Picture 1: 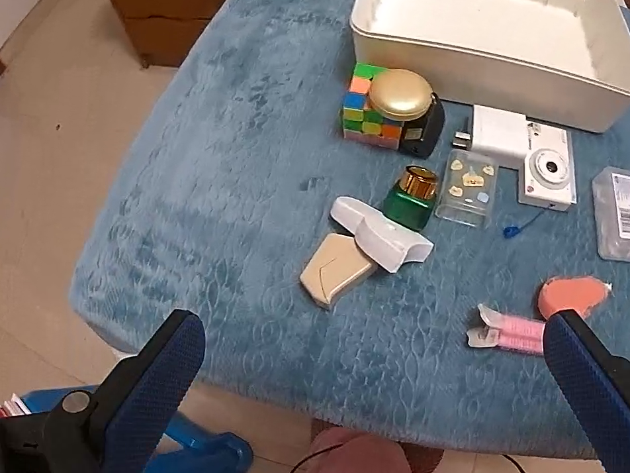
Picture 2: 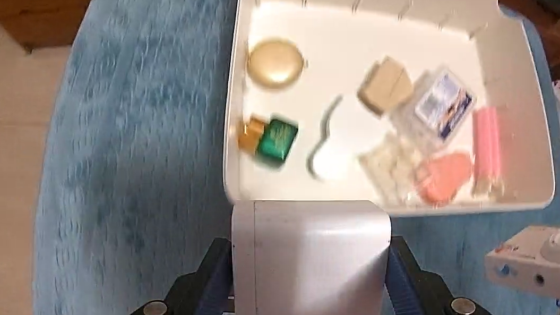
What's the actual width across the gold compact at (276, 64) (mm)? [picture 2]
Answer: Approx. 56 millimetres
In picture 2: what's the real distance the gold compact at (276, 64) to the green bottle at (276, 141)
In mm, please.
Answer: Approx. 86 millimetres
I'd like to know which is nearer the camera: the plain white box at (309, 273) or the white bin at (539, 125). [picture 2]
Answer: The plain white box
